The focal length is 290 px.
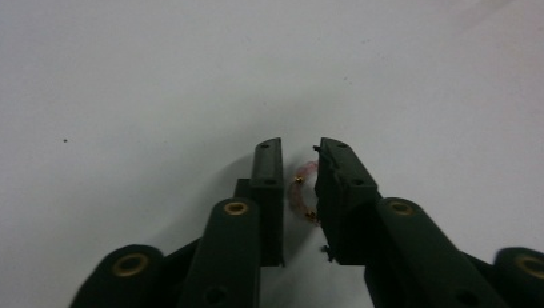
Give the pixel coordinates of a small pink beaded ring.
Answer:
(300,194)

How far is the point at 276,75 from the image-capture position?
13.7 cm

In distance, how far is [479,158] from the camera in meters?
0.126

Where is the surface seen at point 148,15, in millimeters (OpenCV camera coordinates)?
(-63, -71, 148)

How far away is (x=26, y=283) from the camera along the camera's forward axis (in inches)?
3.81

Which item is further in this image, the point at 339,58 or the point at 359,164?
the point at 339,58

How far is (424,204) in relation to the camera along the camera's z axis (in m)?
0.116

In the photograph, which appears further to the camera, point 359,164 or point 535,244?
point 535,244

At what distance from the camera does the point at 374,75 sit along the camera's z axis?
0.461ft

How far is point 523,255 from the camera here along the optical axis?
6.0cm

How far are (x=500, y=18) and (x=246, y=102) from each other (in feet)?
0.510

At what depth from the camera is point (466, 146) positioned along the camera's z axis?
0.419ft

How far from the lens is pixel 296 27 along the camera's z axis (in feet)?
0.492

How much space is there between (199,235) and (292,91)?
7.4 centimetres

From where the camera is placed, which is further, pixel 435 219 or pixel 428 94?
pixel 428 94

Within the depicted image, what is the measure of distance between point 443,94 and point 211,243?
13.3 centimetres

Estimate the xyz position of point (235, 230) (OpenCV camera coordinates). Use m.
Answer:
(-0.008, 0.016, 0.061)

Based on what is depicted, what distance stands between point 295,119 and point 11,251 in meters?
0.115
